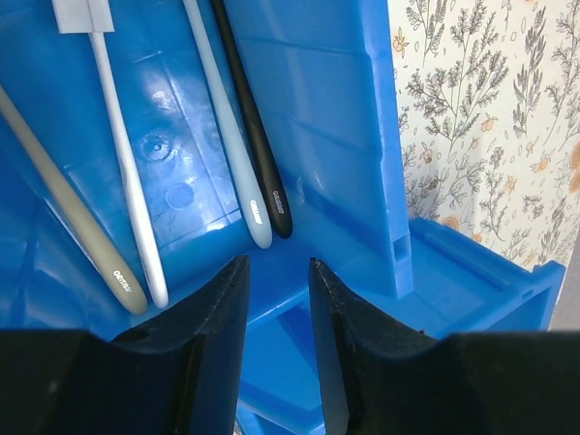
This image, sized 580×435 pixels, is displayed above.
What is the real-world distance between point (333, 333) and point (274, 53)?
0.135 metres

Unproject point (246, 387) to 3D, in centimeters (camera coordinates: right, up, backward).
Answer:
(-2.6, -10.2, -22.7)

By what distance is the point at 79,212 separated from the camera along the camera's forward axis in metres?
0.197

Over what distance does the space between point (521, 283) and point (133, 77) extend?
26.3 centimetres

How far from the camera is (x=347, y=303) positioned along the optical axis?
95 millimetres

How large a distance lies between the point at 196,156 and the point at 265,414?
153 millimetres

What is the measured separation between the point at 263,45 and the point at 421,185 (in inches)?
7.92

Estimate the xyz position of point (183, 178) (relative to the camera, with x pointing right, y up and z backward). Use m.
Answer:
(-0.062, 0.023, -0.221)

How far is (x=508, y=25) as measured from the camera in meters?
0.292

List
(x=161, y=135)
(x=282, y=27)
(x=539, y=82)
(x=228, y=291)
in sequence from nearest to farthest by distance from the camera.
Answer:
(x=228, y=291)
(x=282, y=27)
(x=161, y=135)
(x=539, y=82)

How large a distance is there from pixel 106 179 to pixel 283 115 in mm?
100

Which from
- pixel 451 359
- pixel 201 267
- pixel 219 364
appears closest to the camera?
pixel 451 359

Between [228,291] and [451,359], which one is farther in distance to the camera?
[228,291]

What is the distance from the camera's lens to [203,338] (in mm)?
70

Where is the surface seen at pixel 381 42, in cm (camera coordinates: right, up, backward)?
(2.8, 5.4, -11.8)

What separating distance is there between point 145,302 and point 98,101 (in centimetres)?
12.3

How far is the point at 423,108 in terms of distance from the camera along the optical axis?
0.943ft

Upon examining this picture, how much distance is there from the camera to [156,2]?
0.177 m

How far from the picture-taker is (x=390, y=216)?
0.506 feet

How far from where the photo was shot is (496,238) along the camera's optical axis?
1.370 ft

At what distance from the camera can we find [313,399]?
0.702 ft

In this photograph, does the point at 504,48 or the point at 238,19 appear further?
the point at 504,48
